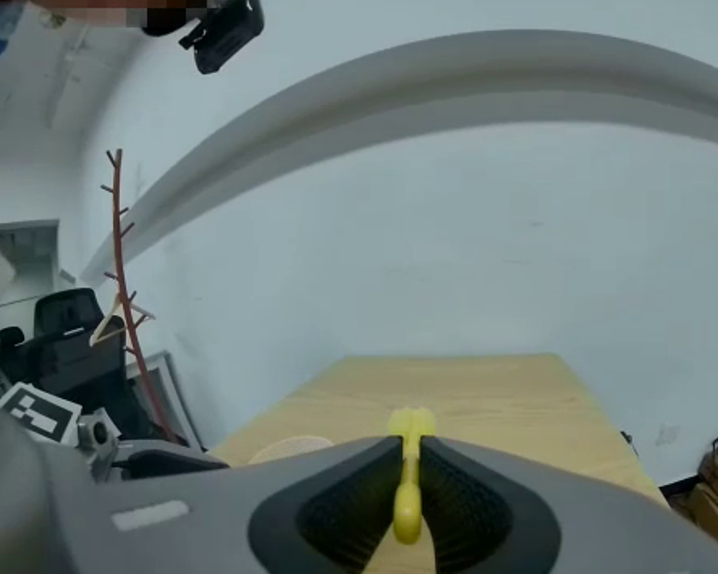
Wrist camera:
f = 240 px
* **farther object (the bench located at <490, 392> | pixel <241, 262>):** pixel <241, 262>
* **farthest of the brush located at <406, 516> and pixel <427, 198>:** pixel <427, 198>
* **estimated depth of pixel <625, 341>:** 0.370 m
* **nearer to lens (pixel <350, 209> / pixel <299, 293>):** pixel <350, 209>
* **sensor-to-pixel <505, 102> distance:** 0.447 m
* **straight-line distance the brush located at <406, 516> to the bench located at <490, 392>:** 0.387 m
